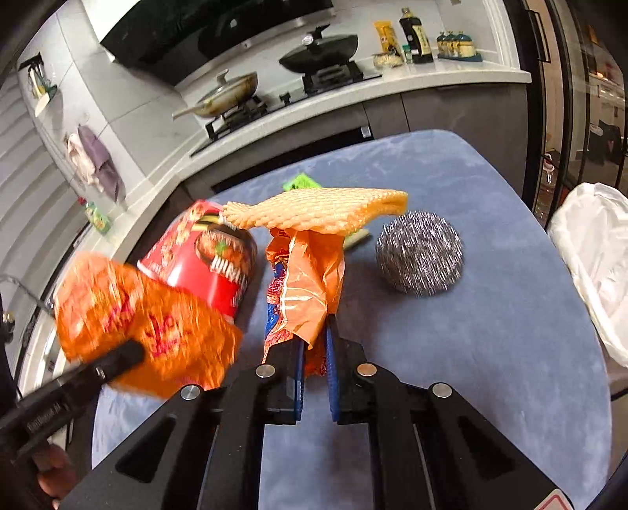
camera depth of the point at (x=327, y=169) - 39.7 centimetres
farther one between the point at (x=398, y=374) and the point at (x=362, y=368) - the point at (x=398, y=374)
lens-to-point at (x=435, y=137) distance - 35.3 centimetres
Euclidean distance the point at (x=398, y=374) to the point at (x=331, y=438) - 7.1 centimetres
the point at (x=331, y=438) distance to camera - 14.7 centimetres
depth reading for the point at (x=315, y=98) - 61.1 centimetres
